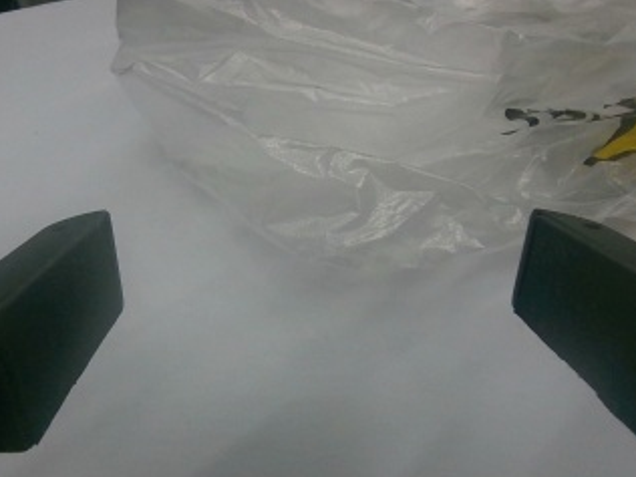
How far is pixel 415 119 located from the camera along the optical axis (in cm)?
16.8

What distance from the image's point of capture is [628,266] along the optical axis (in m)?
0.07

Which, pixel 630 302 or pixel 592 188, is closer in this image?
pixel 630 302

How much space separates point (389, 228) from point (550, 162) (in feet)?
0.26

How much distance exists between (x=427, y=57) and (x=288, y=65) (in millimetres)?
50

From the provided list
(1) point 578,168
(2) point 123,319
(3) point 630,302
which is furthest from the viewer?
(1) point 578,168

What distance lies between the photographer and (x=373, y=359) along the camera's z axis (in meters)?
0.15

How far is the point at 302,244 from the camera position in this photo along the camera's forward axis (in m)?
0.14

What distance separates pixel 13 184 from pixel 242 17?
140 mm

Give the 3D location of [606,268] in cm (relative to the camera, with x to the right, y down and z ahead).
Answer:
(4.8, 0.5, 7.6)

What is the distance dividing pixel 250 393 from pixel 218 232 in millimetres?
75

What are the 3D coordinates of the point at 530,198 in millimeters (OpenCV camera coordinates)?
(77, -15, 164)

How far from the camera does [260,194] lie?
0.481 feet

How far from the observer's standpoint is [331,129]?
0.17 meters

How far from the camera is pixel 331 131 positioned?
0.553 feet

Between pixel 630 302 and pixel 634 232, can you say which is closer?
pixel 630 302

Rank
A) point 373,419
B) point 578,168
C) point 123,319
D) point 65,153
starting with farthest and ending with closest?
point 65,153
point 578,168
point 123,319
point 373,419

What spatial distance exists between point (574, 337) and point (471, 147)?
0.12 meters

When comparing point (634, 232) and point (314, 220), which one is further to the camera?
point (634, 232)

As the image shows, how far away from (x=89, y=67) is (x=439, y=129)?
262 mm

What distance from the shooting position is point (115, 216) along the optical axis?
0.19 metres

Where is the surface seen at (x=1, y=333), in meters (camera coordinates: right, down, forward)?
(-0.044, 0.013, 0.058)

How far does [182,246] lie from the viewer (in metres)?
0.18
